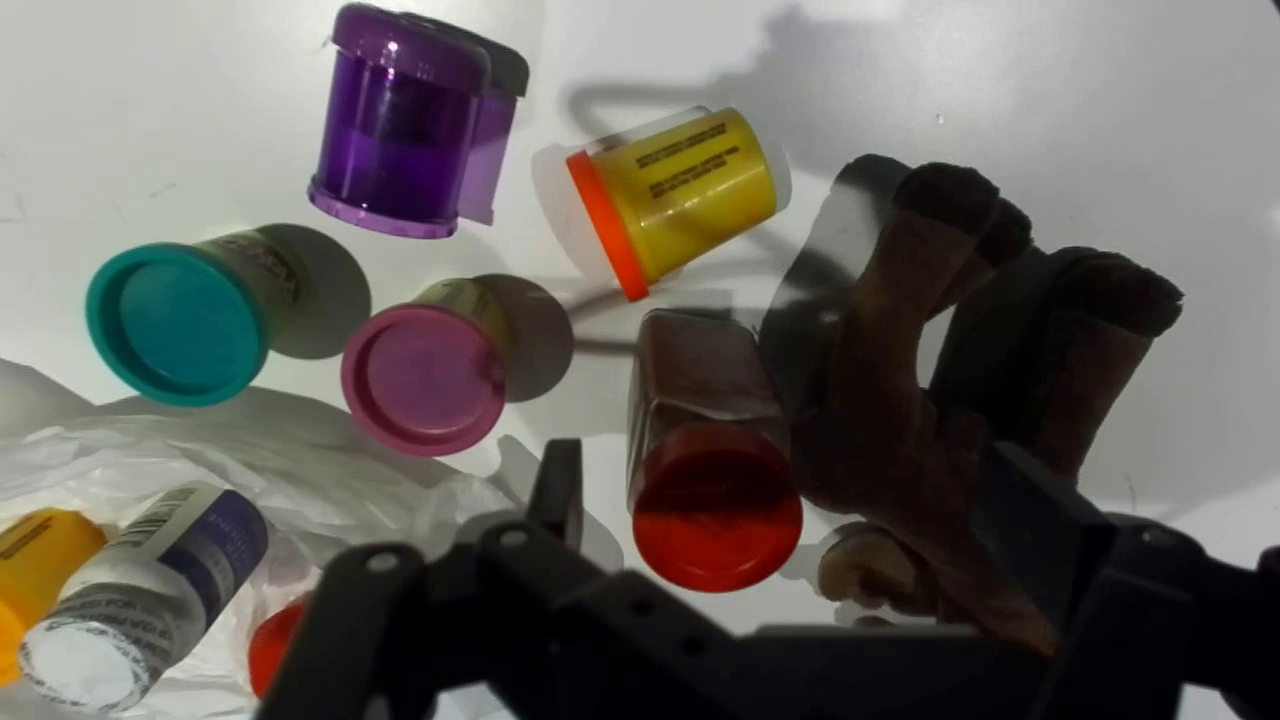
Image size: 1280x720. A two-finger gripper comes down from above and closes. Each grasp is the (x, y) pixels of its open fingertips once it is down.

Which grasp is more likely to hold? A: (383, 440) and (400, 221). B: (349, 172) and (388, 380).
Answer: A

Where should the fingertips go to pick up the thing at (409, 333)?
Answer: [[351, 291], [534, 402]]

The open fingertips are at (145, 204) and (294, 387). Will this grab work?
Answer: Yes

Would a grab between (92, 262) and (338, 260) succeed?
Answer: Yes

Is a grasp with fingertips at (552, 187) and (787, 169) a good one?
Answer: Yes

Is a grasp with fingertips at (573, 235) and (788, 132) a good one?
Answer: Yes

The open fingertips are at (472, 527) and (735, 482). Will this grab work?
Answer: No

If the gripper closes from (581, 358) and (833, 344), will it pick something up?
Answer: No

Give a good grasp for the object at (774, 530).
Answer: [[594, 455], [819, 467]]

